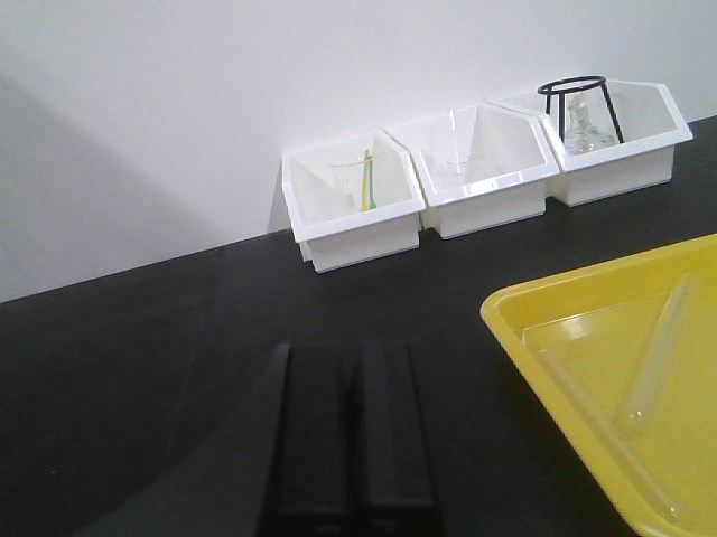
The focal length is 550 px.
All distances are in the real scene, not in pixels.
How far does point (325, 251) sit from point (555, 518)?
40.0cm

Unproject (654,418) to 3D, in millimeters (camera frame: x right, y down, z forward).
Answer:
(189, 108, 344)

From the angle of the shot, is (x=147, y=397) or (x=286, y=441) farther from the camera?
(x=147, y=397)

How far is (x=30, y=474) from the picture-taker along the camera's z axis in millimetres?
437

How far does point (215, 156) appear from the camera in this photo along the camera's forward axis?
31.60 inches

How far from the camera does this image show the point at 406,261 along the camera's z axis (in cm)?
63.9

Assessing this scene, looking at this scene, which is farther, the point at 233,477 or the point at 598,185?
the point at 598,185

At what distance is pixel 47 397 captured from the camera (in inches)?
21.38

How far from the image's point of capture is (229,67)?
2.509 ft

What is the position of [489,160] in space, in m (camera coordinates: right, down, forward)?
(0.203, -0.121, 0.795)

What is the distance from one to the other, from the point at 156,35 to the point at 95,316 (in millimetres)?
377

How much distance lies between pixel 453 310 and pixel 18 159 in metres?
0.63

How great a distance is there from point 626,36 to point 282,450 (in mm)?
913

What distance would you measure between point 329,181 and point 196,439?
470 millimetres

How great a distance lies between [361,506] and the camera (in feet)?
0.25

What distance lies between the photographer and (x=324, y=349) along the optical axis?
108mm

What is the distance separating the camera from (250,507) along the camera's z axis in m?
0.07

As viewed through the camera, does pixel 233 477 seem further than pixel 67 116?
No

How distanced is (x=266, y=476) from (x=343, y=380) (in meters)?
0.03

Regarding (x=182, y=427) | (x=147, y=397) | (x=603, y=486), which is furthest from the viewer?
(x=147, y=397)

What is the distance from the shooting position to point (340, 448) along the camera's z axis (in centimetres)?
8.5

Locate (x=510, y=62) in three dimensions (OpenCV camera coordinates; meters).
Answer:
(0.238, -0.266, 0.812)

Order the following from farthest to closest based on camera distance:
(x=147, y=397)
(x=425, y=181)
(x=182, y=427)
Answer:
(x=425, y=181) → (x=147, y=397) → (x=182, y=427)
